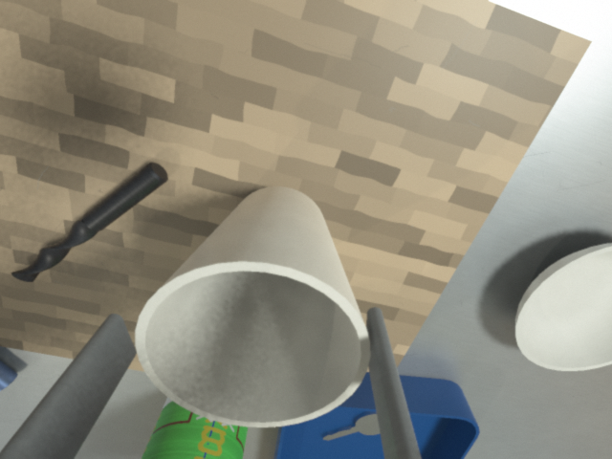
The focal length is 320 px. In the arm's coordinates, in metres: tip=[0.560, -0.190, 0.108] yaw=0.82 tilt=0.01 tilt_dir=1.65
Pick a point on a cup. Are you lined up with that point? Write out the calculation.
Cup: at (257, 319)
Where the gripper would land: (270, 234)
Error right in the picture ≈ -0.004 m
Error up in the picture ≈ -0.025 m
Picture right, in the arm's axes = (cos(yaw), sin(yaw)) = (cos(0.82), sin(0.82)) = (0.682, 0.731)
Picture up, in the arm's axes = (-sin(yaw), cos(yaw)) = (-0.731, 0.682)
Move = error right × picture right + error up × picture up = -0.004 × (0.682, 0.731) + (-0.025) × (-0.731, 0.682) = (0.016, -0.020) m
Target = tip + move = (0.560, -0.190) + (0.016, -0.020) = (0.576, -0.210) m
Length of the move = √(0.016² + (-0.020)²) = 0.026 m
Lined up (within 0.02 m)? 0.026 ≥ 0.02, so no
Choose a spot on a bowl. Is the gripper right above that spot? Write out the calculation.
Bowl: at (603, 305)
Where the gripper would land: (270, 234)
Error right in the picture ≈ 0.205 m
Error up in the picture ≈ -0.058 m
Picture right, in the arm's axes = (cos(yaw), sin(yaw)) = (cos(0.82), sin(0.82)) = (0.682, 0.731)
Picture up, in the arm's axes = (-sin(yaw), cos(yaw)) = (-0.731, 0.682)
Move = error right × picture right + error up × picture up = 0.205 × (0.682, 0.731) + (-0.058) × (-0.731, 0.682) = (0.182, 0.110) m
Target = tip + move = (0.560, -0.190) + (0.182, 0.110) = (0.742, -0.080) m
Length of the move = √(0.182² + 0.110²) = 0.213 m
Lined up (within 0.02 m)? 0.213 ≥ 0.02, so no
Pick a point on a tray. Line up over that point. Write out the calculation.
Tray: at (361, 446)
Where the gripper would land: (270, 234)
Error right in the picture ≈ 0.059 m
Error up in the picture ≈ -0.207 m
Picture right, in the arm's axes = (cos(yaw), sin(yaw)) = (cos(0.82), sin(0.82)) = (0.682, 0.731)
Picture up, in the arm's axes = (-sin(yaw), cos(yaw)) = (-0.731, 0.682)
Move = error right × picture right + error up × picture up = 0.059 × (0.682, 0.731) + (-0.207) × (-0.731, 0.682) = (0.192, -0.098) m
Target = tip + move = (0.560, -0.190) + (0.192, -0.098) = (0.752, -0.288) m
Length of the move = √(0.192² + (-0.098)²) = 0.216 m
Lined up before the move (within 0.02 m)? 0.216 ≥ 0.02, so no
